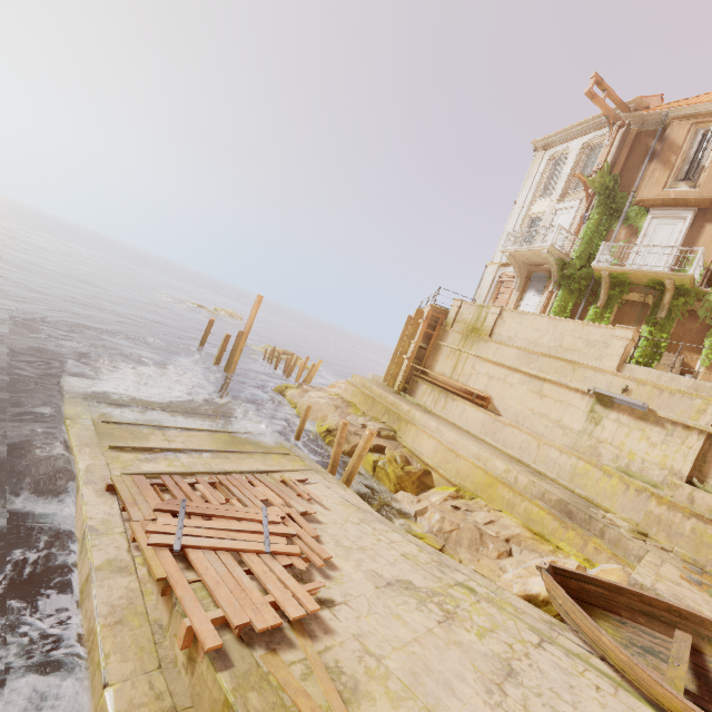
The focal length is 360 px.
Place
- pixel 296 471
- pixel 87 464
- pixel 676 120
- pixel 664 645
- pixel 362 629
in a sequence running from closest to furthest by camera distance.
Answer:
pixel 362 629, pixel 664 645, pixel 87 464, pixel 296 471, pixel 676 120

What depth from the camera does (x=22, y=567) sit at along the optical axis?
241 inches

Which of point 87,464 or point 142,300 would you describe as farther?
point 142,300

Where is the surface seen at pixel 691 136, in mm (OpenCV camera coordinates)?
(15207, -9962, 16141)

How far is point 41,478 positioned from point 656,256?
2362 cm

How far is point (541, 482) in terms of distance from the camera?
36.9 ft

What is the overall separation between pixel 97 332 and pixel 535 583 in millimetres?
26406

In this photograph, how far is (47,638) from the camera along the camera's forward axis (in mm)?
5227

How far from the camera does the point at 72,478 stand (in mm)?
8078

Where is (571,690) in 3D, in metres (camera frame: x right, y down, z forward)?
(3.06, 4.75, 5.06)

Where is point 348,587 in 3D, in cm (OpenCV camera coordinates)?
(-13, 406, 624)

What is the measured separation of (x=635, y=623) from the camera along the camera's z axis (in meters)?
6.16

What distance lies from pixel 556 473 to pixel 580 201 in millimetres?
15233

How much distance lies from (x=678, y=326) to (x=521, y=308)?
23.3 ft

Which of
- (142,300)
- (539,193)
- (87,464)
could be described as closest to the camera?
(87,464)

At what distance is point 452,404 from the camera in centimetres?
1634

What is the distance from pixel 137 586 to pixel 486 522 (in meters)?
8.78

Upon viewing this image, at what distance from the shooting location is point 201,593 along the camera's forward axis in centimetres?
504

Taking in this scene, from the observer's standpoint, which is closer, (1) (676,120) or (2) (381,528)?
(2) (381,528)

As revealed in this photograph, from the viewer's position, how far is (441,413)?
16.6 meters

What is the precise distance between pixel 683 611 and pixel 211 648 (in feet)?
23.9

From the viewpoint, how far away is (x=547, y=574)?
6469 mm

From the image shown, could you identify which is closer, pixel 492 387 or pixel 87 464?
pixel 87 464
